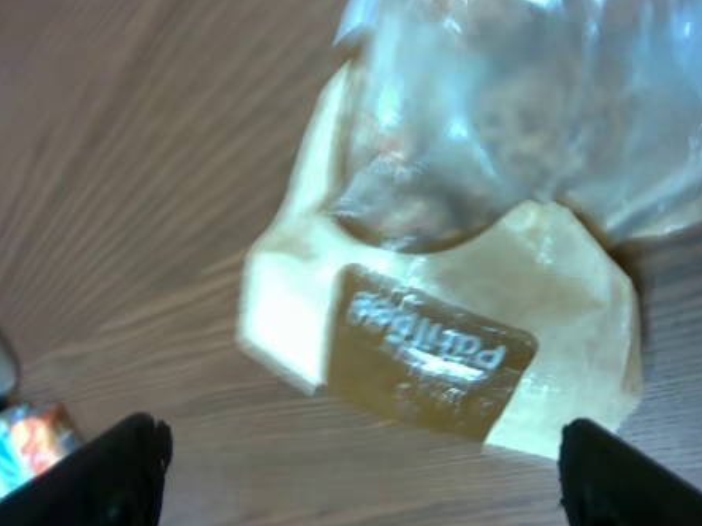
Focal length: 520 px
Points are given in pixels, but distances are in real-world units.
[INFO] point [67, 491]–point [370, 57] distance: 16.8 cm.
[INFO] point [67, 103] depth value: 29.4 cm.
[INFO] point [67, 491] compared to point [458, 81], nearer: Point [67, 491].
[INFO] depth to point [461, 184]: 18.7 cm.
[INFO] point [669, 228] camera distance: 15.9 cm.
[INFO] point [370, 57] depth estimate: 19.0 cm.
[INFO] point [330, 94] depth: 20.4 cm.
